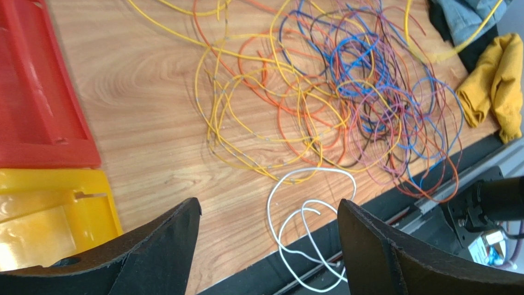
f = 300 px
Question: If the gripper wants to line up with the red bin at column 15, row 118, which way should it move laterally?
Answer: left

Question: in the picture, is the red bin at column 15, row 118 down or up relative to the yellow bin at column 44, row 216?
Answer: up

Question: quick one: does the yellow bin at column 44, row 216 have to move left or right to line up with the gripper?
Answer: right

